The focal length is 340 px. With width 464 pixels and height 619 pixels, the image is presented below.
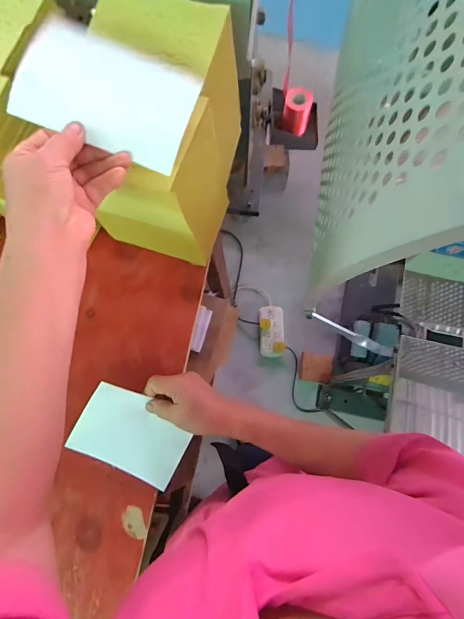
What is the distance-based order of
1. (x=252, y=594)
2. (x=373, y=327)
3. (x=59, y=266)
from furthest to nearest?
1. (x=373, y=327)
2. (x=59, y=266)
3. (x=252, y=594)

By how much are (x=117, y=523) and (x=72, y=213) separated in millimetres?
425

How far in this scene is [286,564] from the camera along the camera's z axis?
228mm

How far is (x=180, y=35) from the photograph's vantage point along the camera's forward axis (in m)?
0.39

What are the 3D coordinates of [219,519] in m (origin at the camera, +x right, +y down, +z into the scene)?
(-0.011, 0.195, 0.311)

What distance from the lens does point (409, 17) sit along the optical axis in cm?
29.9

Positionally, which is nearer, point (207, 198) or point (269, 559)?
point (269, 559)

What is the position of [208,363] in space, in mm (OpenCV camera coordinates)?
(-59, 136, 851)

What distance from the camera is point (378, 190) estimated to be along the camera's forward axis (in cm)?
28.9

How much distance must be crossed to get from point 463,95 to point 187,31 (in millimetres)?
318

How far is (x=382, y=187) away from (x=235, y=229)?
3.887 feet

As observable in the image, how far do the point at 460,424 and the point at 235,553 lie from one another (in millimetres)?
2562

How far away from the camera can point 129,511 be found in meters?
0.47

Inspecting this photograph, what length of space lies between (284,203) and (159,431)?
1.20 meters

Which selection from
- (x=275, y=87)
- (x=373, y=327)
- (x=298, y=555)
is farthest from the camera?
(x=275, y=87)

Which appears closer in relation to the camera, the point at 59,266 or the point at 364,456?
the point at 59,266

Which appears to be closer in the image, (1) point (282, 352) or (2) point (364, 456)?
(2) point (364, 456)

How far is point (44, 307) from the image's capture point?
0.26m

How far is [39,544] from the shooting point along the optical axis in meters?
0.24

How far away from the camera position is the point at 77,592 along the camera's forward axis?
45.2cm

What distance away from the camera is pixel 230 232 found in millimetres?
1458

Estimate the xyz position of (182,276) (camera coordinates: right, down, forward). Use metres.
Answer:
(-0.078, -0.051, 0.531)

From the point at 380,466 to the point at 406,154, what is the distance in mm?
323
